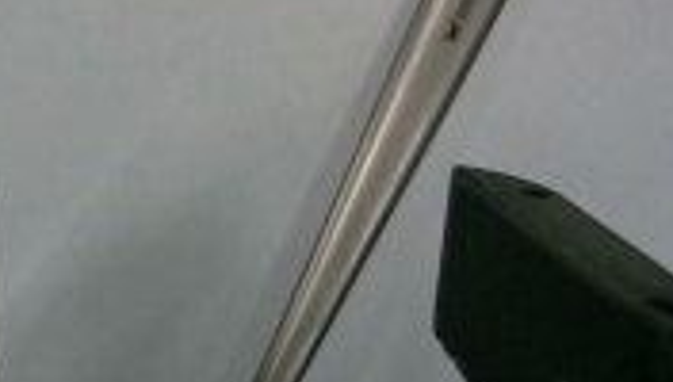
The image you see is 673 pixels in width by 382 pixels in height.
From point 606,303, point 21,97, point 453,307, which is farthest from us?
point 21,97

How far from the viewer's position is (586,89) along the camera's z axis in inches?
5.90

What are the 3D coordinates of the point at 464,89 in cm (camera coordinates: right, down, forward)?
(2.0, -1.7, 14.5)

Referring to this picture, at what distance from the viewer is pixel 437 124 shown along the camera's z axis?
143mm

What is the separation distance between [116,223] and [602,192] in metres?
0.080

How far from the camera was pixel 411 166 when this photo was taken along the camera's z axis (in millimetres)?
141

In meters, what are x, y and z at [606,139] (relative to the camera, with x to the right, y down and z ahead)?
(0.043, -0.009, 0.150)

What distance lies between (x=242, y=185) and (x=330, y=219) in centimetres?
1.5

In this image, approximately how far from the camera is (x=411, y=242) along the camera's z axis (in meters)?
0.141

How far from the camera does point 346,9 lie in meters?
0.142

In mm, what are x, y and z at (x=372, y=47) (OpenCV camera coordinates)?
(5, -24, 142)

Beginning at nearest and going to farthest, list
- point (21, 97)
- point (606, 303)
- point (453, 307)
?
point (606, 303) → point (453, 307) → point (21, 97)

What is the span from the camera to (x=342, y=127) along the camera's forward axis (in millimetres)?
140

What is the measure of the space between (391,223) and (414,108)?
19 millimetres

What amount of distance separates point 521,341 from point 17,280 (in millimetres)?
77

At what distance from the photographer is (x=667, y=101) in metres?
0.153

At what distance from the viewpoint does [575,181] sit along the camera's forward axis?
0.148m

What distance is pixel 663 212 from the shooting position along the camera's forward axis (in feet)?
0.496

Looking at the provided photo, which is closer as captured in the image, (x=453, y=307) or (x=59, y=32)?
(x=453, y=307)

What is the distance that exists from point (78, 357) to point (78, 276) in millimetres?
13

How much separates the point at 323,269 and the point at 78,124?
4.6 cm

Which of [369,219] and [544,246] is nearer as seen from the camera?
[544,246]

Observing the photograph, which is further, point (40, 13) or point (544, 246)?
point (40, 13)
